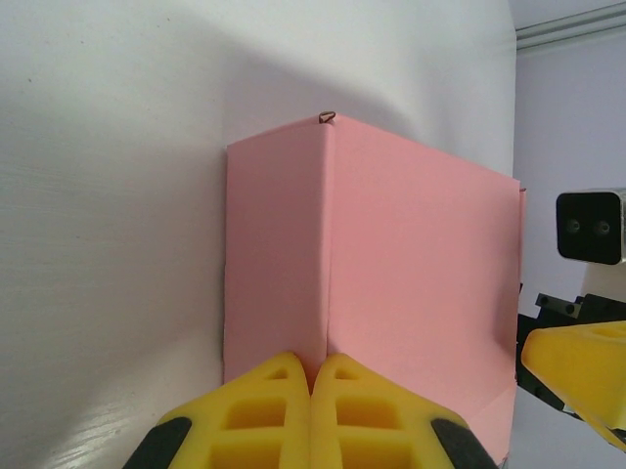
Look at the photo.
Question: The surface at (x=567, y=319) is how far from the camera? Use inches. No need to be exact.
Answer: 9 inches

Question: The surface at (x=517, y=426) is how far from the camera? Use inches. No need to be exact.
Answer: 27 inches

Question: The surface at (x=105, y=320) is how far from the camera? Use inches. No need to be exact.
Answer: 4 inches

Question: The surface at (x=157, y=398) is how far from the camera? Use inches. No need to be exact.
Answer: 4 inches

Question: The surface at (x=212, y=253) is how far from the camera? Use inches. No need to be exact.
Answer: 5 inches

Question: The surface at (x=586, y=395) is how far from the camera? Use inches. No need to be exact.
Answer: 6 inches

